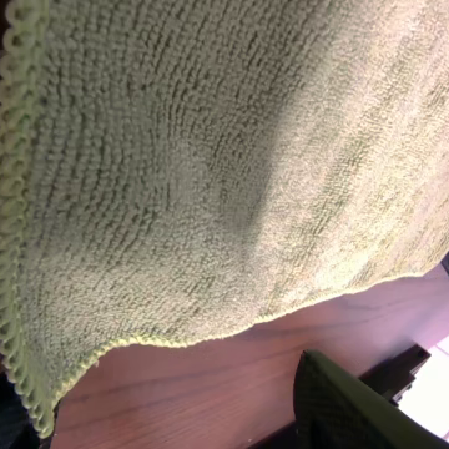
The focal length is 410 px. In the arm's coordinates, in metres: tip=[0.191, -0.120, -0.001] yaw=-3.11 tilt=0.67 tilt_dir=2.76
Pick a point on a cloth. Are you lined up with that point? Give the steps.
Cloth: pixel (258, 149)
Spot straight below the gripper: (138, 331)
Error right in the image ≈ 0.037 m
Error up in the image ≈ 0.039 m
Image right, in the arm's axes = (cos(yaw), sin(yaw)) = (cos(-3.11), sin(-3.11)) = (-1.000, -0.032)
Image up, in the arm's axes = (-sin(yaw), cos(yaw)) = (0.032, -1.000)
Move = error right * image right + error up * image up = 0.037 * (-1.000, -0.032) + 0.039 * (0.032, -1.000) = (-0.036, -0.040) m
Target = tip + move = (0.191, -0.120) + (-0.036, -0.040) = (0.155, -0.160) m
Distance to move = sqrt((-0.036)^2 + (-0.040)^2) = 0.054 m
Lined up (within 0.02 m)? 0.054 >= 0.02, so no
